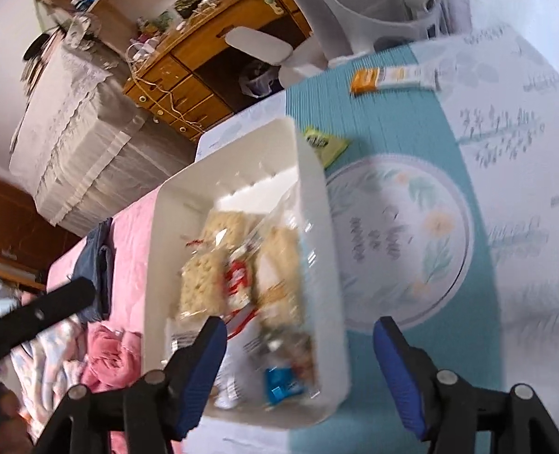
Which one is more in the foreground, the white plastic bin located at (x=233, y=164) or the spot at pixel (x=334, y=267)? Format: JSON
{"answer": "spot at pixel (x=334, y=267)"}
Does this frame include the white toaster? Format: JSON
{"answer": false}
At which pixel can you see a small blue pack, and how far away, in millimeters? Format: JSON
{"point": [282, 384], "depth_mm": 235}
